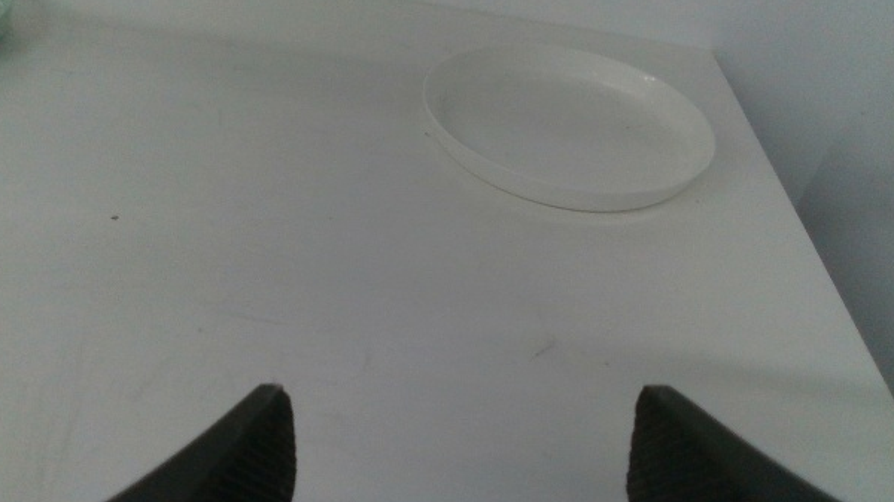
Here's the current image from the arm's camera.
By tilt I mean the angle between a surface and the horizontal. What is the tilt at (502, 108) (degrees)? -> ~1 degree.
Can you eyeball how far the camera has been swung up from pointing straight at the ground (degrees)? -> ~51 degrees.
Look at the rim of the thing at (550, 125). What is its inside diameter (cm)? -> ~18 cm.
